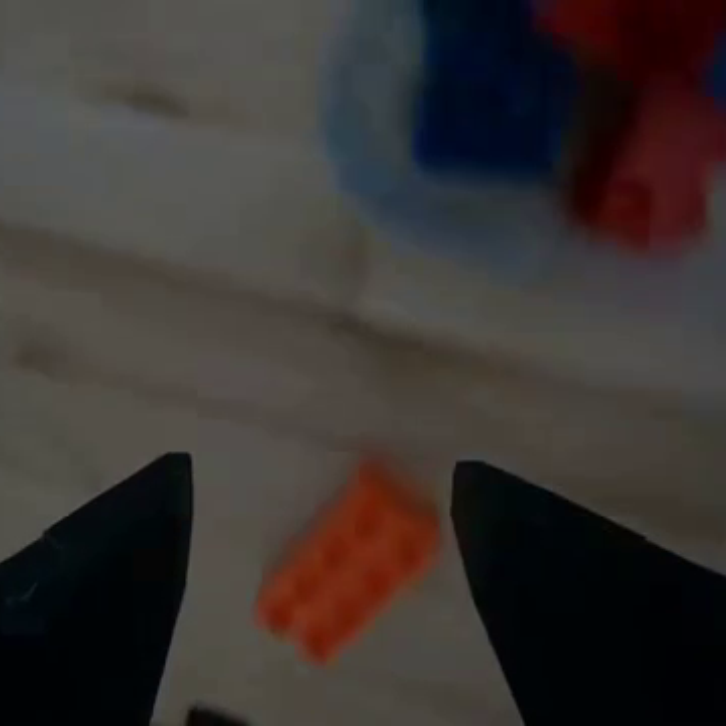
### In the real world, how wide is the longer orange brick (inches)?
About 1.3 in

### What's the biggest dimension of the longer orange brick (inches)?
About 2.6 in

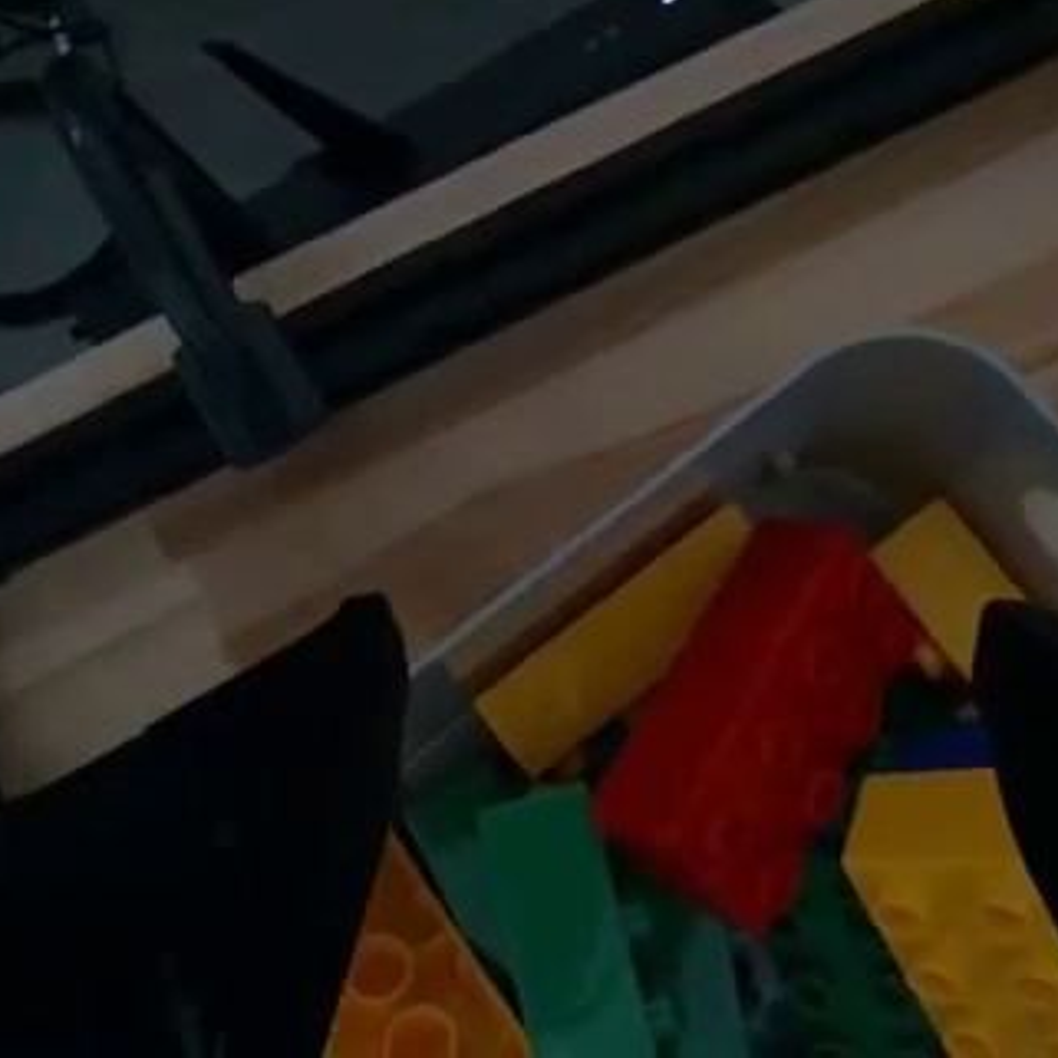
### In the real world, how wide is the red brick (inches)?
About 1.3 in

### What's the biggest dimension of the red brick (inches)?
About 2.6 in

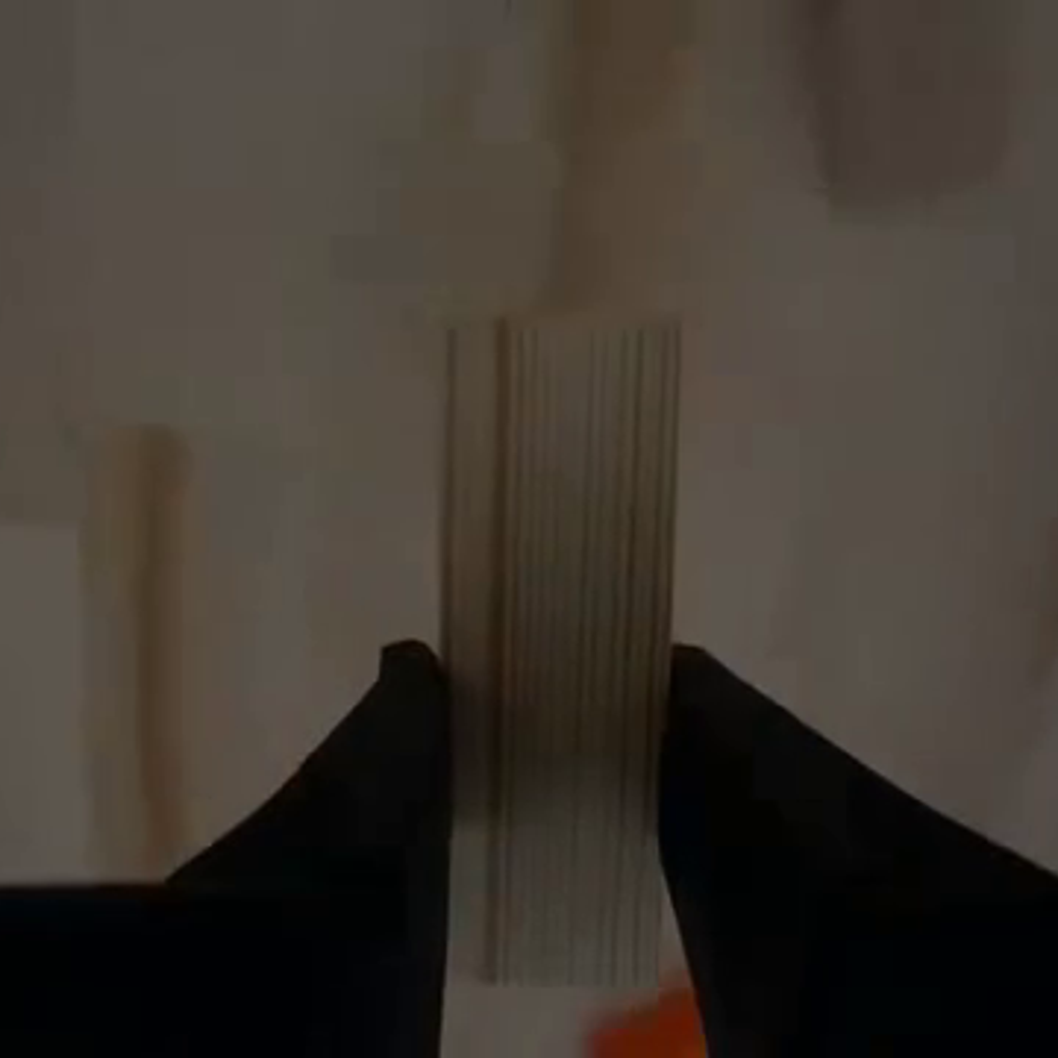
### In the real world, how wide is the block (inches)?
About 0.9 in

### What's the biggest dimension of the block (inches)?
About 2.7 in

